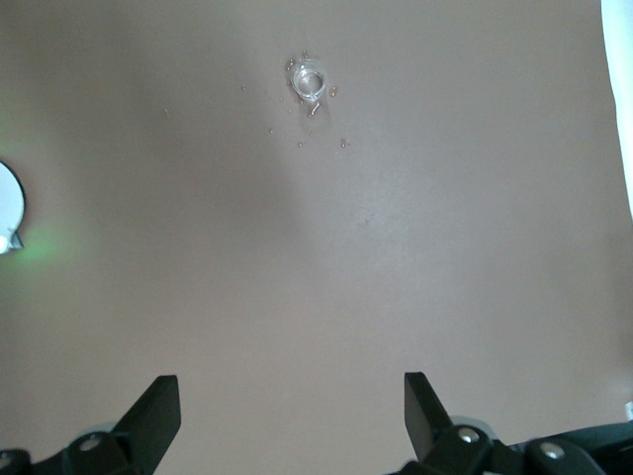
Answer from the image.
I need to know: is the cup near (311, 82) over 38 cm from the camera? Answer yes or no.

yes

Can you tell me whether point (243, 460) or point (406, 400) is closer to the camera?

point (406, 400)

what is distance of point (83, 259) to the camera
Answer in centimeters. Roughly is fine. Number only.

66

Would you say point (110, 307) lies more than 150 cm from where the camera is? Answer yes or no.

no

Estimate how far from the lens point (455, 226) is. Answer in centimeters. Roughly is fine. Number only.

63

